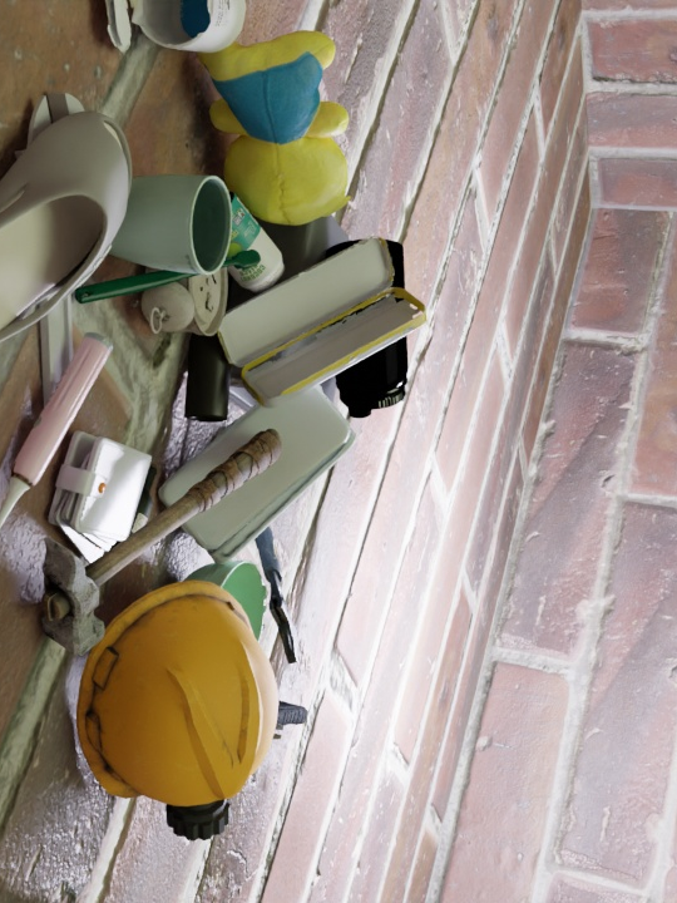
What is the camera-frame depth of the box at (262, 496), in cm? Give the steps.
Edge pixels: (185, 531), (333, 401)
True span across the view ≈ 20.9 cm
Span in the image = √((333 − 185)² + (531 − 401)²) = 197 px
Focal length ≈ 1150 px
Depth = focal length × true span / span in the image = 1150 × 20.9 / 197 = 122.0 cm
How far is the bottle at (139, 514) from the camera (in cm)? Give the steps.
Edge pixels: (156, 465), (115, 552)
True span across the view ≈ 9.4 cm
Span in the image = √((156 − 115)² + (552 − 465)²) = 96 px
Depth = focal length × true span / span in the image = 1150 × 9.4 / 96 = 112.6 cm
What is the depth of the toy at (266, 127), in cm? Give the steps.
Edge pixels: (266, 40), (303, 225)
True span across the view ≈ 19.0 cm
Span in the image = √((303 − 266)² + (225 − 40)²) = 189 px
Depth = focal length × true span / span in the image = 1150 × 19.0 / 189 = 115.6 cm
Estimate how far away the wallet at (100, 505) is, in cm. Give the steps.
Edge pixels: (118, 442), (86, 561)
True span across the view ≈ 11.2 cm
Span in the image = √((118 − 86)² + (561 − 442)²) = 123 px
Depth = focal length × true span / span in the image = 1150 × 11.2 / 123 = 104.7 cm
